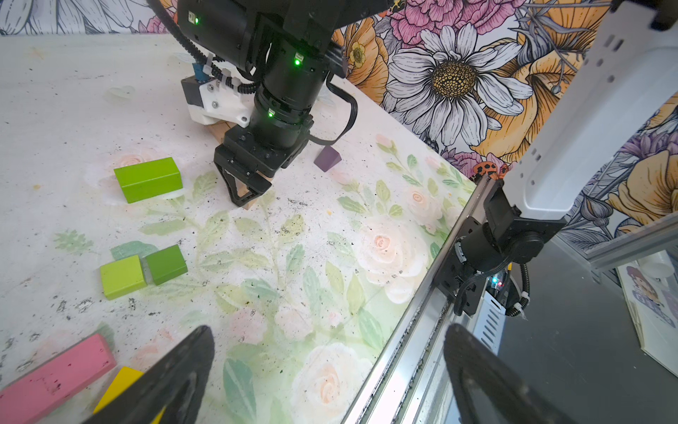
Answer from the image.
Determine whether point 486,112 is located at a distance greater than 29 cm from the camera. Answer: Yes
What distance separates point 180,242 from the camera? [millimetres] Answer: About 281 mm
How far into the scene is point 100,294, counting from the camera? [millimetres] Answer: About 230 mm
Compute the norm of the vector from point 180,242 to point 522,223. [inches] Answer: About 16.9 in
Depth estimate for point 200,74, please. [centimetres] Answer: About 27.1 cm
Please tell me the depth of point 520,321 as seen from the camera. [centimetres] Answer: About 38.1 cm
